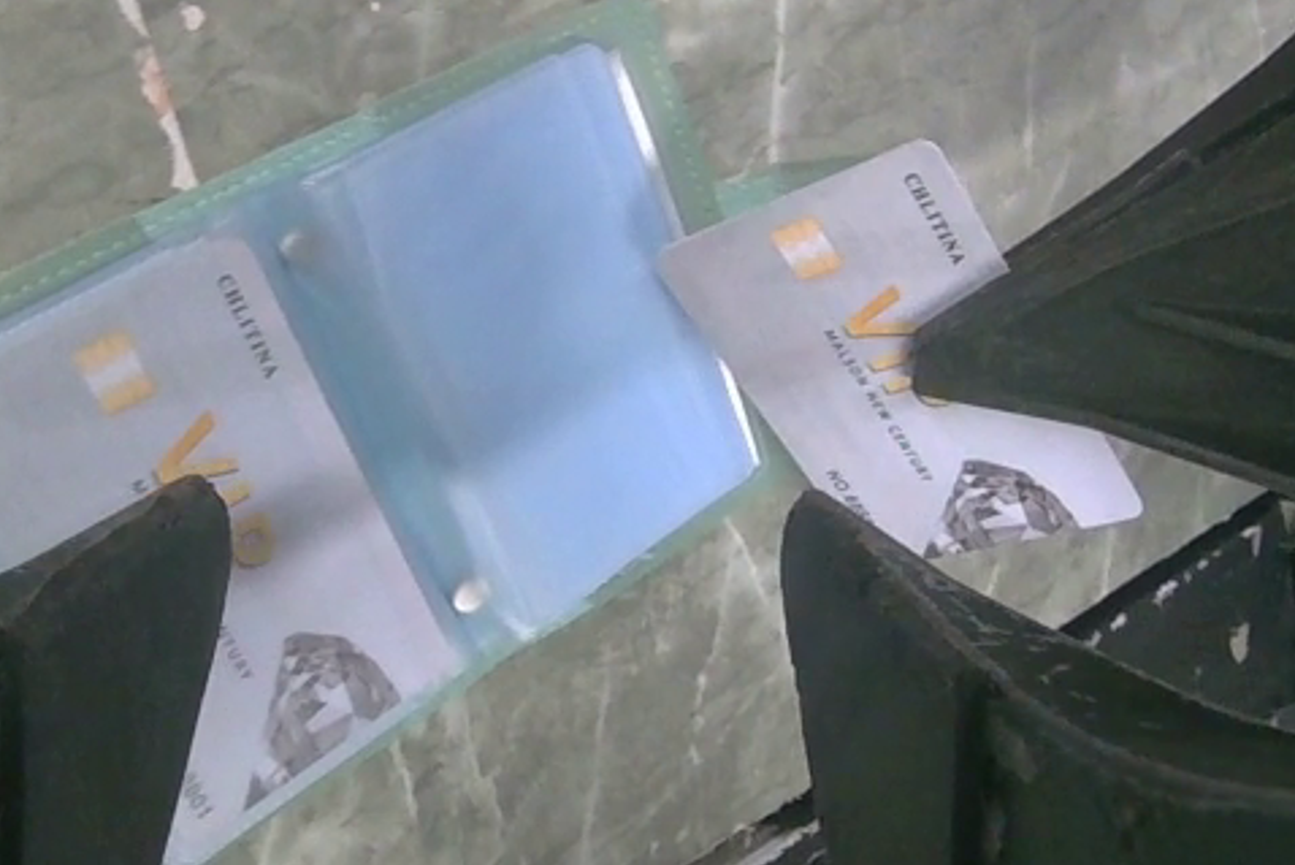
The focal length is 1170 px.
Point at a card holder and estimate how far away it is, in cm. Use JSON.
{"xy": [380, 334], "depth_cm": 19.7}
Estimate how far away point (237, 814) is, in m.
0.194
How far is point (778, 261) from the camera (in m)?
0.199
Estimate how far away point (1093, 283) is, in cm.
17.5
